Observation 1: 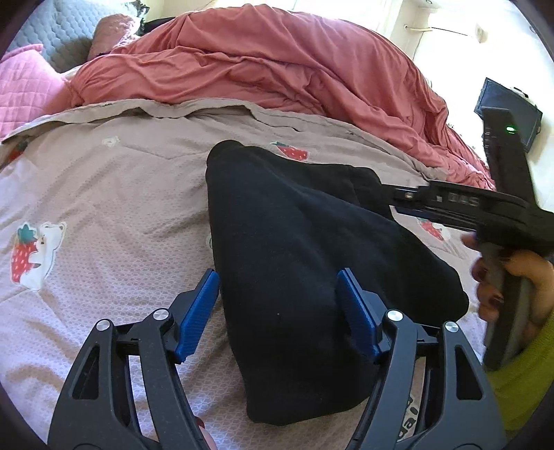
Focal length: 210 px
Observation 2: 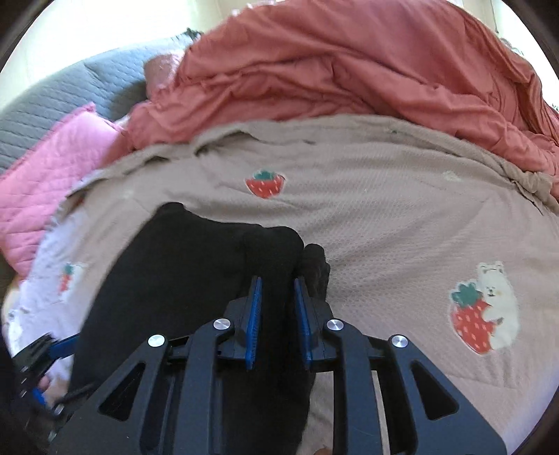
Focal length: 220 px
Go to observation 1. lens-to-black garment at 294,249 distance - 12.7 cm
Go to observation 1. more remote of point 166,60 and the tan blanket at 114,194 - point 166,60
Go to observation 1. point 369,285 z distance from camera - 12.0 cm
